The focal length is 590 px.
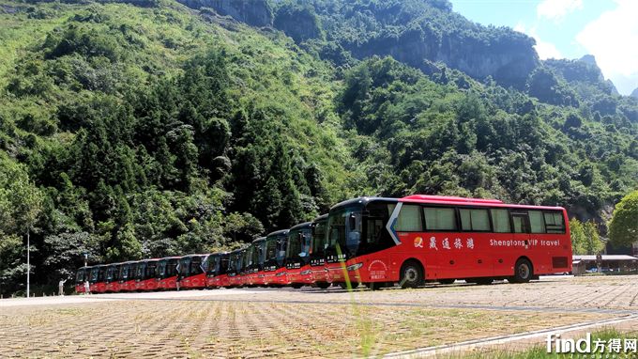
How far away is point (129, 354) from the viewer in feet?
16.6

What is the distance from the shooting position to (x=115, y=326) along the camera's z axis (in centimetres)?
807

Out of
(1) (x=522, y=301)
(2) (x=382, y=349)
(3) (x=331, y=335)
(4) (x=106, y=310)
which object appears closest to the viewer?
(2) (x=382, y=349)

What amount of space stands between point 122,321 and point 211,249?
5072 centimetres

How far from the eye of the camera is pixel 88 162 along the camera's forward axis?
233 ft

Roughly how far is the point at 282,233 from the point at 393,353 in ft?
87.8

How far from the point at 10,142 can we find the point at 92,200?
61.9ft

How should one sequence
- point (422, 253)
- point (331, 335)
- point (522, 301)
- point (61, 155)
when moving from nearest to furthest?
point (331, 335)
point (522, 301)
point (422, 253)
point (61, 155)

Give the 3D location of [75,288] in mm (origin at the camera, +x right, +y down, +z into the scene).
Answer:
(-20859, 9284, 50688)

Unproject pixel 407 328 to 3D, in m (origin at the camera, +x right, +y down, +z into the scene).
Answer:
(0.92, 1.55, 6.17)

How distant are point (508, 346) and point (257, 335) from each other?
8.89 feet

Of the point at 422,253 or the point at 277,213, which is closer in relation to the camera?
the point at 422,253

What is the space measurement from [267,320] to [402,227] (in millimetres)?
11204

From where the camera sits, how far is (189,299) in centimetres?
1812

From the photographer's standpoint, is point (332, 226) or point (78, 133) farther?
point (78, 133)

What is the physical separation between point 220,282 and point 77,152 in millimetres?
41800

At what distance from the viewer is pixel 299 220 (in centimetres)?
7300

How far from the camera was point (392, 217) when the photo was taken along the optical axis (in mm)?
18641

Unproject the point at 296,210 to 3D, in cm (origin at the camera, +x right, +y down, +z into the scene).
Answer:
(-284, 388, 7312)

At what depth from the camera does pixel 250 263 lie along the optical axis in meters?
33.9

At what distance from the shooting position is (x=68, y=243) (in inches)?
2167

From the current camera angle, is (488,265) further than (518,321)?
Yes

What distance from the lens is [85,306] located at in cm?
1508
